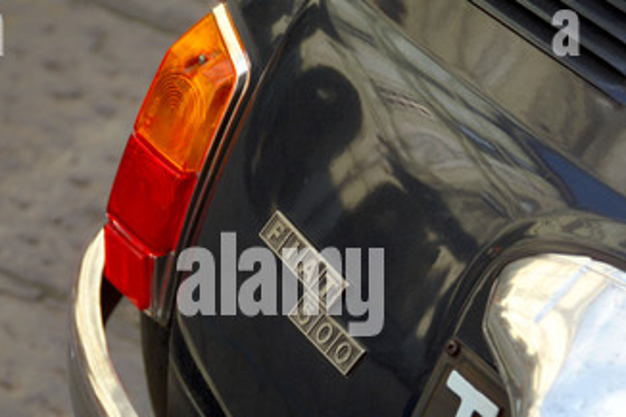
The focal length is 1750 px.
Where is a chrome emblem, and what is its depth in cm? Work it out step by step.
Position in the image: (313, 293)
Endpoints: (275, 212), (348, 373)
Span in pixels = √((348 − 275)² + (373 − 212)²) = 177 px
Actual span ≈ 9.0 cm
Distance = focal length × actual span ÷ span in pixels = 1750 × 9.0 ÷ 177 = 89.0 cm
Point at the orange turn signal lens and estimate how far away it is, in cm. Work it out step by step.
Position in the image: (168, 152)
Endpoints: (121, 291), (221, 6)
Span in pixels = √((221 − 121)² + (291 − 6)²) = 302 px
Actual span ≈ 16.8 cm
Distance = focal length × actual span ÷ span in pixels = 1750 × 16.8 ÷ 302 = 97.4 cm
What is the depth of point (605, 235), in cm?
79.4
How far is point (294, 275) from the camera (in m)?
0.90
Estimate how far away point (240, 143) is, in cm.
94.4
